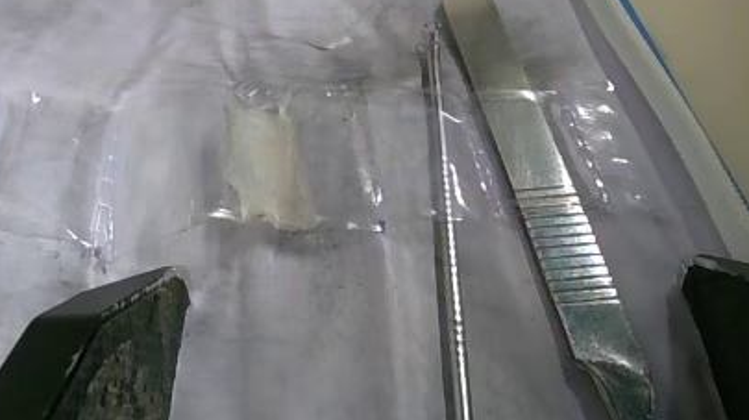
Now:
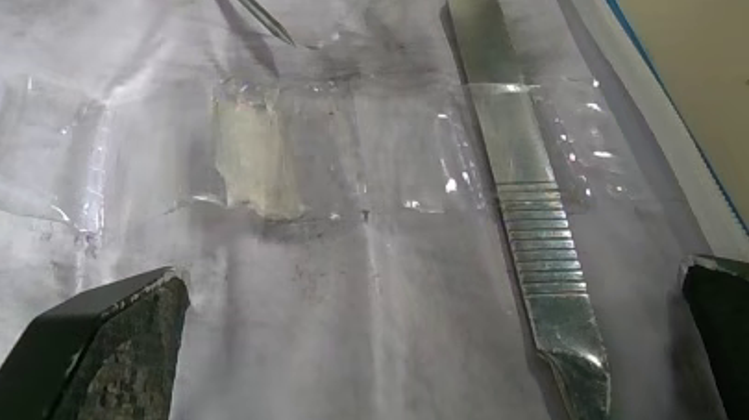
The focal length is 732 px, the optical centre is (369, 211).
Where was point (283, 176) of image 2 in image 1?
[297, 186]
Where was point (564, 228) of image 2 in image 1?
[589, 234]
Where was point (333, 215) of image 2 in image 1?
[350, 225]
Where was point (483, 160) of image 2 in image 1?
[499, 167]
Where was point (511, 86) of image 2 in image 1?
[525, 91]
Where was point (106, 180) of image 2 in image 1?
[117, 192]
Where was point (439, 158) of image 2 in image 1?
[455, 165]
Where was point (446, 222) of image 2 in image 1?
[464, 232]
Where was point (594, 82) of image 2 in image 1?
[609, 86]
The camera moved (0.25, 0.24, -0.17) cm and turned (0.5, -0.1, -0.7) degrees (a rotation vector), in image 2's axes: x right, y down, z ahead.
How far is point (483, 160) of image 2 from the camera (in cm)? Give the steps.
Match in image 1: (499, 167)
Lens distortion: small
Without the rotation = (499, 167) rotated by (-0.5, 0.1, 0.7) degrees = (501, 175)
Disparity in x = 501 - 483 = 18 px
Pixels from centre = 501 - 369 = 132 px
Depth = (focal length * move right - pixels from centre * move ahead) / disparity = (732 * 0.25 - 132 * (-0.17)) / 18 = (183 - (-22.44)) / 18 = 205.44 / 18 = 11.4 cm
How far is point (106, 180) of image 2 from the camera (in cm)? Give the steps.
Match in image 1: (117, 192)
Lens distortion: small
Without the rotation = (117, 192) rotated by (-0.5, 0.1, 0.7) degrees = (119, 195)
Disparity in y = 195 - 180 = 15 px
Pixels from centre = 195 - 211 = -16 px
Depth = (focal length * move down - pixels from centre * move ahead) / disparity = (732 * 0.24 - (-16) * (-0.17)) / 15 = (175.68 - 2.72) / 15 = 172.96 / 15 = 11.5 cm
